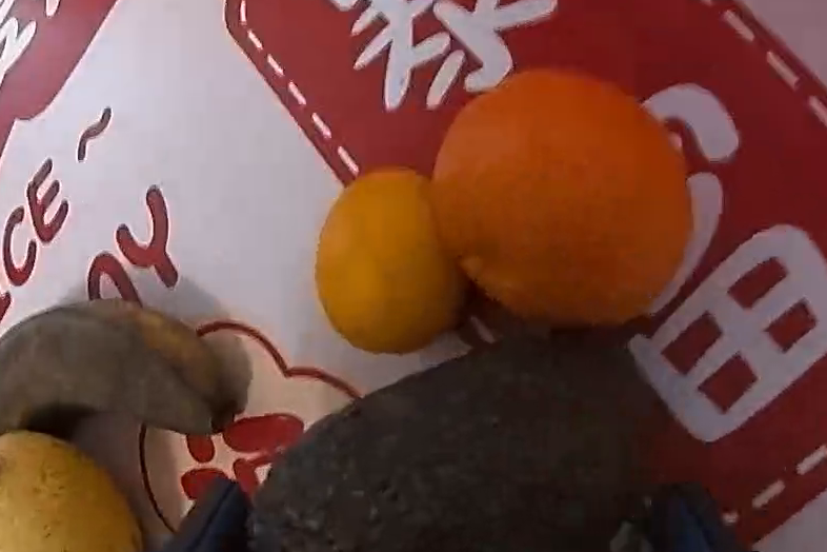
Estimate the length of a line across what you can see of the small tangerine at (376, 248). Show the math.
Physical size ~ 3.5 cm
Endpoints: (352, 182), (415, 351)
Size in the image = sqrt((415 - 352)**2 + (351 - 182)**2) = 180 px
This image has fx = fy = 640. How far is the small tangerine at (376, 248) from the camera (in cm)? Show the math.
Distance = focal length * physical size / size in the image = 640 * 3.5 / 180 = 12.4 cm
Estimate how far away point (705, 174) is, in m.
0.121
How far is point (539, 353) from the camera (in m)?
0.105
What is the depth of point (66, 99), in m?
0.200
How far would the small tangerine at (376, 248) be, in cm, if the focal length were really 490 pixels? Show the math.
Distance = focal length * physical size / size in the image = 490 * 3.5 / 180 = 9.5 cm
